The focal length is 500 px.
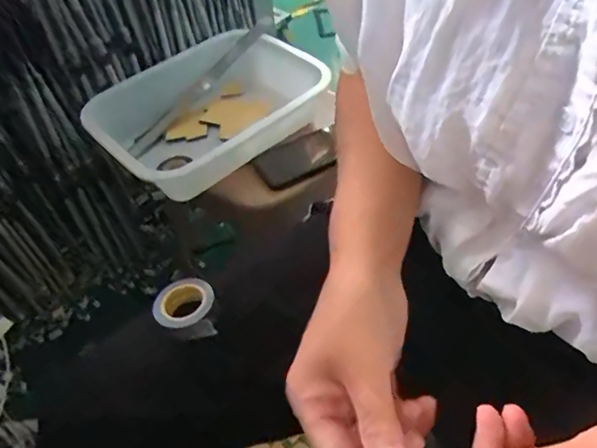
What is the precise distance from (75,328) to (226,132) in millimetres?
533

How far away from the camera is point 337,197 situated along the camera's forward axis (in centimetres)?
34.3

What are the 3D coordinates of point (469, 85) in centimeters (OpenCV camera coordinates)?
(8.1, -6.5, 23.5)

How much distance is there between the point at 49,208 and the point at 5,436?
42.2 centimetres

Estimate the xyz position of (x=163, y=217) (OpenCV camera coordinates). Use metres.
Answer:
(-0.282, -0.014, 1.031)

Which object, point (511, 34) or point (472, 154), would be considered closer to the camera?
point (511, 34)

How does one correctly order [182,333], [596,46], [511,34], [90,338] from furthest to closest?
[90,338], [182,333], [511,34], [596,46]

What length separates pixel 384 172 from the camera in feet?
1.124

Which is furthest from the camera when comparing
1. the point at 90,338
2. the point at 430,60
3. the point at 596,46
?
the point at 90,338

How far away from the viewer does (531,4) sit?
206mm

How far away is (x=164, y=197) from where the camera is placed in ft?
3.101

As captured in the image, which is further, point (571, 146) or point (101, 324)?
point (101, 324)

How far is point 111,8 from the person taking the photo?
72.1 centimetres

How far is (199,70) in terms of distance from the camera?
0.819 m

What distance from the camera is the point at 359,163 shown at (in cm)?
34.0

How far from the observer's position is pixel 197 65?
821 mm

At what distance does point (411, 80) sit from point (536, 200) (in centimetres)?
8.8

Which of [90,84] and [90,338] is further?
[90,338]

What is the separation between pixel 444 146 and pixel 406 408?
14.5cm

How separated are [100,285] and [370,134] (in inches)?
32.82

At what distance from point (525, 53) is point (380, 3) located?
0.083 m

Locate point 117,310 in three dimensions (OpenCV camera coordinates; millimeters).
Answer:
(-393, 188, 1077)

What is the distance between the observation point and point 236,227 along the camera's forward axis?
1.145 m
